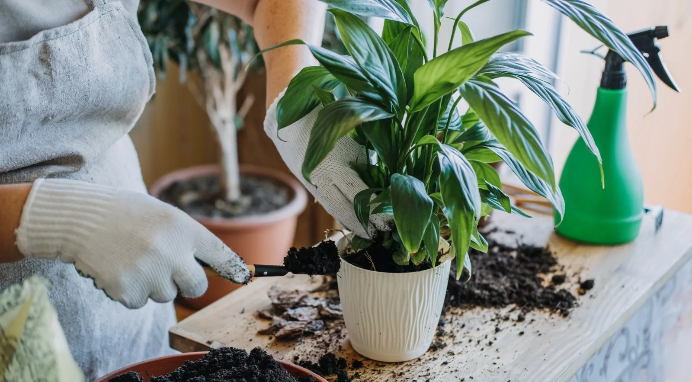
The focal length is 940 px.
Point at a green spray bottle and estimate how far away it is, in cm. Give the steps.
Position in the image: (616, 155)
Edges: (589, 242), (639, 32)
Size in pixels = sqrt((639 - 589)**2 + (242 - 32)**2) = 216 px
Actual size ~ 25.8 cm
Depth = focal length * actual size / size in pixels = 940 * 25.8 / 216 = 112.3 cm
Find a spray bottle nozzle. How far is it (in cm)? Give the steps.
Position in the image: (648, 52)
Edges: (600, 78), (669, 35)
Size in pixels = sqrt((669 - 600)**2 + (78 - 35)**2) = 81 px
Actual size ~ 9.2 cm
Depth = focal length * actual size / size in pixels = 940 * 9.2 / 81 = 106.8 cm
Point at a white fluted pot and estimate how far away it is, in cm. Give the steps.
Position in the image: (392, 309)
Edges: (344, 316), (443, 301)
Size in pixels = sqrt((443 - 344)**2 + (316 - 301)**2) = 100 px
Actual size ~ 9.7 cm
Depth = focal length * actual size / size in pixels = 940 * 9.7 / 100 = 91.2 cm
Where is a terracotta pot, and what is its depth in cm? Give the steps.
Position in the image: (245, 229)
Edges: (180, 299), (302, 187)
Size in pixels = sqrt((302 - 180)**2 + (299 - 187)**2) = 166 px
Actual size ~ 28.2 cm
Depth = focal length * actual size / size in pixels = 940 * 28.2 / 166 = 159.7 cm
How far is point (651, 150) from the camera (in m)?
1.491
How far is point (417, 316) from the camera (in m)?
0.896
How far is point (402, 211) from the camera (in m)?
0.790
